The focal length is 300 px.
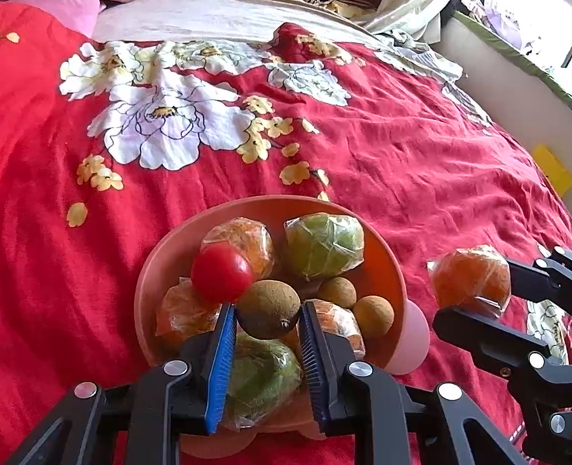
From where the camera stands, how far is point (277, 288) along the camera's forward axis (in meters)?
0.119

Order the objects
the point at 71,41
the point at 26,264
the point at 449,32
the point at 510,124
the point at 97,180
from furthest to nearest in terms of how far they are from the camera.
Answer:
the point at 449,32
the point at 510,124
the point at 71,41
the point at 97,180
the point at 26,264

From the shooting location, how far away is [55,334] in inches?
4.55

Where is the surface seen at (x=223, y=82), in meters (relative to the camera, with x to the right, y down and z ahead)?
(-0.068, -0.169, 0.300)

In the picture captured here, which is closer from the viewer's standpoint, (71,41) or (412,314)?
(412,314)

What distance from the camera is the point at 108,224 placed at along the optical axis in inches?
6.23

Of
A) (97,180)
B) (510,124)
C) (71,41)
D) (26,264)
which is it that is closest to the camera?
(26,264)

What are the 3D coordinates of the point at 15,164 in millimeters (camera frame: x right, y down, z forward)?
(-228, -61, 172)

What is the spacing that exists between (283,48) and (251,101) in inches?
8.20

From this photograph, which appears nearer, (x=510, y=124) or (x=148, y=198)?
(x=148, y=198)

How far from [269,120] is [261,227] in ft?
0.433

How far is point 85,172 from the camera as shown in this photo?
0.176m

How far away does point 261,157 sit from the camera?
22.3 centimetres

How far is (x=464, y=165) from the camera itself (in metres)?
0.294

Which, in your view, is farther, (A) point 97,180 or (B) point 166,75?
(B) point 166,75

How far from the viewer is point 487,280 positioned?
0.103m

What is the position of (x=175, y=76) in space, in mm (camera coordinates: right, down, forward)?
(-120, -175, 284)

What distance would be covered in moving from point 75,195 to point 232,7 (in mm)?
744

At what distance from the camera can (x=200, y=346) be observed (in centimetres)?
9.0

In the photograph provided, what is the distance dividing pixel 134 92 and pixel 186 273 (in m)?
0.222

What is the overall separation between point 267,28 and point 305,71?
316mm

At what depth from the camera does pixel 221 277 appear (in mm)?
130

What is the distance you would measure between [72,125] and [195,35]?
0.342 metres
